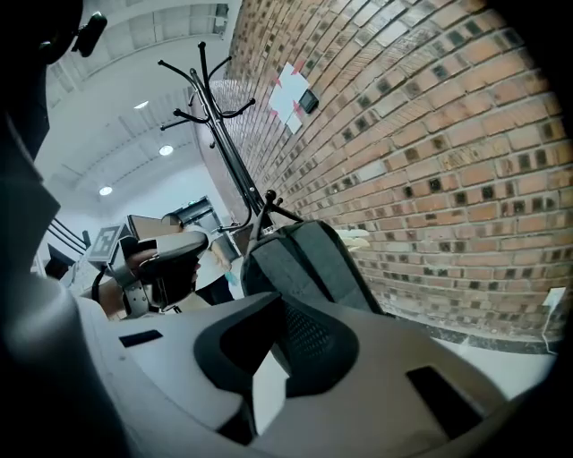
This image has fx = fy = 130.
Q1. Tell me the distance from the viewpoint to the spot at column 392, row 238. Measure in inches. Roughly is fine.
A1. 20 in.

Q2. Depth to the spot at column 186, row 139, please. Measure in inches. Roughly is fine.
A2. 174 in.

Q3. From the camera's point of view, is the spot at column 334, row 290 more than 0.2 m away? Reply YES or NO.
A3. YES.

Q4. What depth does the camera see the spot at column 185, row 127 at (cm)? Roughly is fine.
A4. 383 cm.

